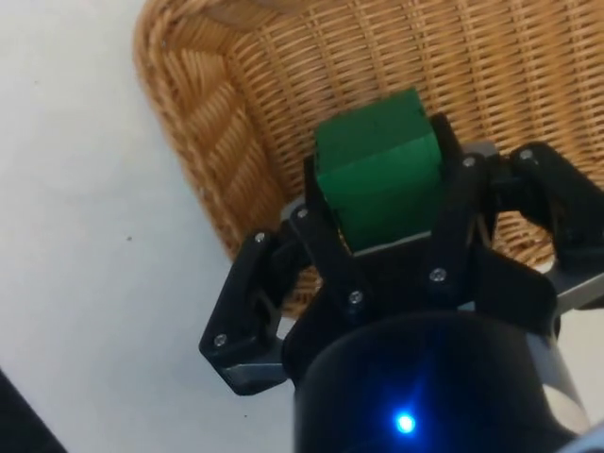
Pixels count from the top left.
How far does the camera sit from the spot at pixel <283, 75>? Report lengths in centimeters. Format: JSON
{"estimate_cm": 31.9}
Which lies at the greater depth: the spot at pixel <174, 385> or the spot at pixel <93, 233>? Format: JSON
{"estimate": "spot at pixel <174, 385>"}
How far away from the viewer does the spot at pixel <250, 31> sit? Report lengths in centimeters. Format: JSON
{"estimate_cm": 30.7}
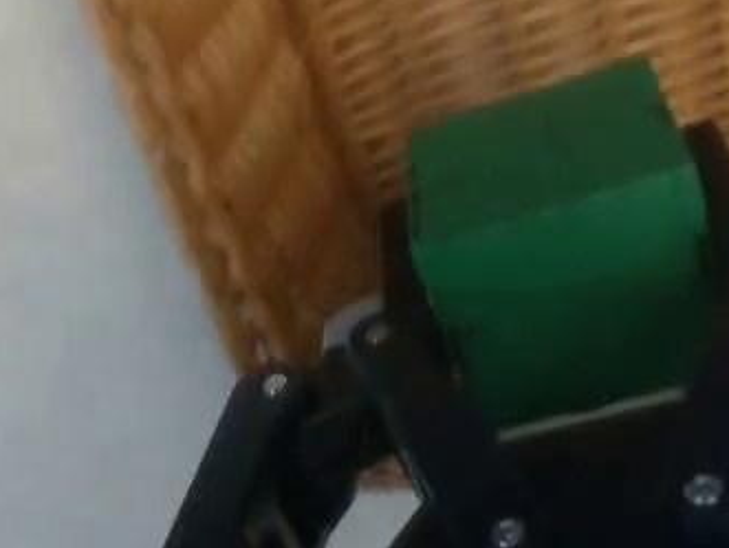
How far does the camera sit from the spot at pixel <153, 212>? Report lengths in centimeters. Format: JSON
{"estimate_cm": 37.3}
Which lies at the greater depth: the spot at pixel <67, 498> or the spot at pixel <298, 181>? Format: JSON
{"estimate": "spot at pixel <67, 498>"}
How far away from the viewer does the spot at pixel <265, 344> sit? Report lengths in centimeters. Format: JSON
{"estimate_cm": 31.8}
